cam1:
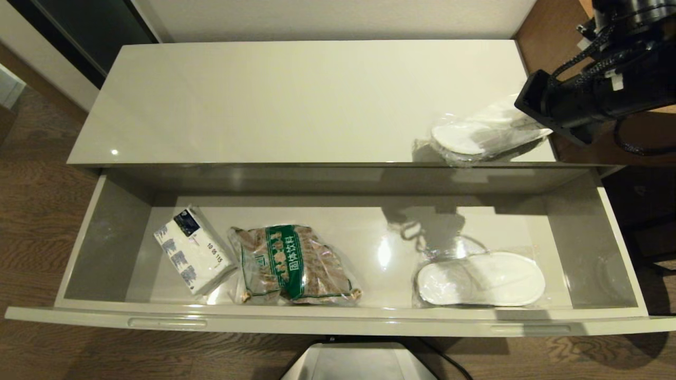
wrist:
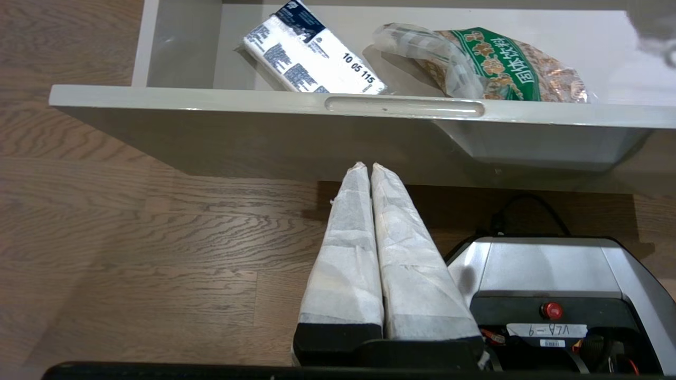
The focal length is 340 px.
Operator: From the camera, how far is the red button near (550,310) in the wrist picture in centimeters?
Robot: Roughly 55.8 centimeters.
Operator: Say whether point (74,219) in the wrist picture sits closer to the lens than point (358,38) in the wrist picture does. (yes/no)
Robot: No.
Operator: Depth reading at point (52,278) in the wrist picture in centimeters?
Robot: Roughly 85.7 centimeters.
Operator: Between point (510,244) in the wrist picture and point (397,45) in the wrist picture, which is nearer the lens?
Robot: Point (397,45) in the wrist picture.
